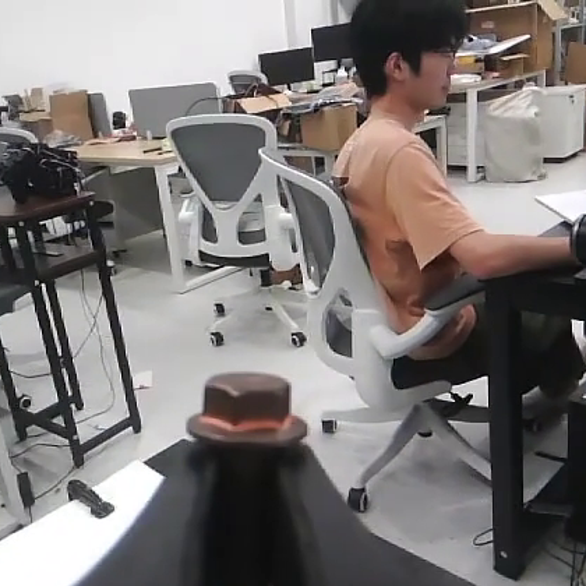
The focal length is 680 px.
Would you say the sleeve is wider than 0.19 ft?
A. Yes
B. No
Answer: A
